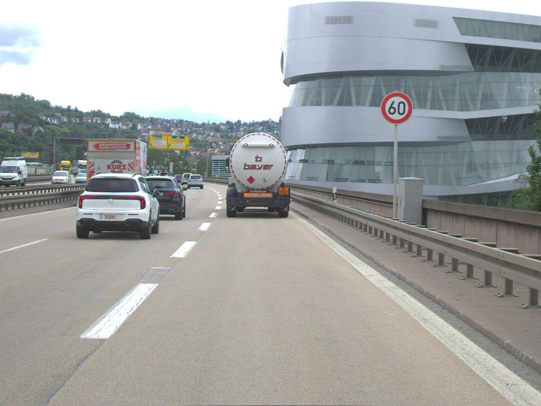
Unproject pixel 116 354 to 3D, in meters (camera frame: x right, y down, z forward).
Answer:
(-1.38, 1.34, 10.36)

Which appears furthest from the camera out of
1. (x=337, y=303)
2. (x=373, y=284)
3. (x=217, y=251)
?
(x=217, y=251)

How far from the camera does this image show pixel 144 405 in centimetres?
800

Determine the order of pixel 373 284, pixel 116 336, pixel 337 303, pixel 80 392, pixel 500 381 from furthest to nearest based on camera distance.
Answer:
pixel 373 284 > pixel 337 303 > pixel 116 336 > pixel 500 381 > pixel 80 392

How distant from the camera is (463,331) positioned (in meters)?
12.2

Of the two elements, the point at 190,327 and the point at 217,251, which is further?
the point at 217,251

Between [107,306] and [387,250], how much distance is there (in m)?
12.0

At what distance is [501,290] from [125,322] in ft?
18.8

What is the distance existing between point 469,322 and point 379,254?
1106cm

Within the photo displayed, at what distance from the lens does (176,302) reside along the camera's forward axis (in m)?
14.7

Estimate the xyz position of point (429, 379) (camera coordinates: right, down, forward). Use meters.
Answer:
(1.26, 1.39, 9.15)

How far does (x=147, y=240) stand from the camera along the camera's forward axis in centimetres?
2885

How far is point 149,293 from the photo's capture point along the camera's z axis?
1569cm

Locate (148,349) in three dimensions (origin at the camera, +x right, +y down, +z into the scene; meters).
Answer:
(-1.12, 1.34, 10.69)

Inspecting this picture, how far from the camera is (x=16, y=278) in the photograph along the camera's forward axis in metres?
17.8

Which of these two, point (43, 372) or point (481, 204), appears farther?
point (481, 204)

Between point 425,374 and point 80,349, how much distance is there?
10.6 feet

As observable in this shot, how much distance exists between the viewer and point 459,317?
523 inches

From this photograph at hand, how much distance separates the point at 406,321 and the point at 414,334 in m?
1.06

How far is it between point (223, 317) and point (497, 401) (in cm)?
532

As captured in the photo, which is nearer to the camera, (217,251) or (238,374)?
(238,374)

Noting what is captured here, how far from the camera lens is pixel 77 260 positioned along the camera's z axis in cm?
2194

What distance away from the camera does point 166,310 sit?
1377cm
